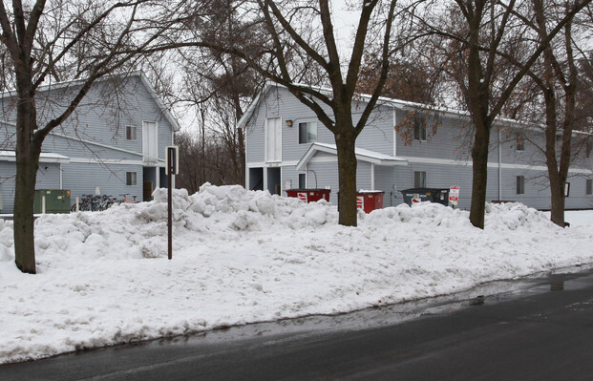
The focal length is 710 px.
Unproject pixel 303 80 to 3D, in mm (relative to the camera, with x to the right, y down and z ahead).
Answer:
(151, -2859, 18470)

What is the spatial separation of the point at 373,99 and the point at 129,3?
319 inches

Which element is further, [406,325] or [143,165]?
[143,165]

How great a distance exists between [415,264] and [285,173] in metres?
28.0

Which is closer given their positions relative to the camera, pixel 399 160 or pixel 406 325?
pixel 406 325

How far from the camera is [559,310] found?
11228 mm

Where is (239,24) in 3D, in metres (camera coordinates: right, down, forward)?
(-1.23, -3.54, 14.96)

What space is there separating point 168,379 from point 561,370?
12.8 feet

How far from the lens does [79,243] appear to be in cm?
1260

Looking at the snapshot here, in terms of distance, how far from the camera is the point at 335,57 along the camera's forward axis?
16.6 meters

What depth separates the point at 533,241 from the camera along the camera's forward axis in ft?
67.0

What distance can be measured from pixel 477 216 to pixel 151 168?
92.9 feet

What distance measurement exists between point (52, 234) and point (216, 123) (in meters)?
39.1

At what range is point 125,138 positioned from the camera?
43312 mm

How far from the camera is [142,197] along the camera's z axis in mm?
43152

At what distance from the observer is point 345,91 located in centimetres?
1692

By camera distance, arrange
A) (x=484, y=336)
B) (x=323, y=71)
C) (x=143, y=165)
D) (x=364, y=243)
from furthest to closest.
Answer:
(x=143, y=165) → (x=323, y=71) → (x=364, y=243) → (x=484, y=336)

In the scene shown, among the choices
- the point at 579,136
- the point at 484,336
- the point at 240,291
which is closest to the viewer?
the point at 484,336

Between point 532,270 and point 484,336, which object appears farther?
point 532,270

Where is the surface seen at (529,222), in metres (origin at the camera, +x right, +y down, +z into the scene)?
(7.39, 0.98, 23.88)

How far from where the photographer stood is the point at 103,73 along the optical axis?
35.7ft

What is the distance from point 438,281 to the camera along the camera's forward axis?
14.1m

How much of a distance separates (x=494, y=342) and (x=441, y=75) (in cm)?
1407
